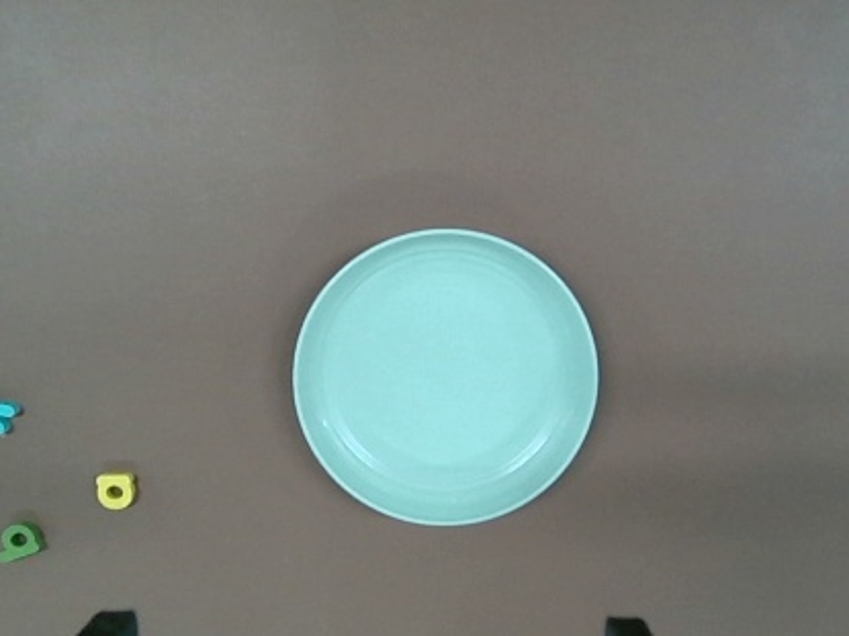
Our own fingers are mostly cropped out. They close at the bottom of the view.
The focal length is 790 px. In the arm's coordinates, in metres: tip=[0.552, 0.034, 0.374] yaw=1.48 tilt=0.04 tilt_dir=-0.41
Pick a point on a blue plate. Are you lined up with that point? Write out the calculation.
Blue plate: pixel (447, 362)
Spot straight below the gripper: (416, 349)
Gap right in the image ~ 0.021 m
Gap up in the image ~ -0.009 m
Image right, in the arm's axes = (cos(yaw), sin(yaw)) = (cos(1.48), sin(1.48)) = (0.091, 0.996)
Image up, in the arm's axes = (-sin(yaw), cos(yaw)) = (-0.996, 0.091)
Move = gap right * image right + gap up * image up = 0.021 * (0.091, 0.996) + (-0.009) * (-0.996, 0.091) = (0.011, 0.020) m
New position = tip + move = (0.552, 0.034) + (0.011, 0.020) = (0.563, 0.054) m
Length of the move = sqrt(0.011**2 + 0.020**2) = 0.023 m
Lined up (within 0.02 m)? 0.023 >= 0.02, so no
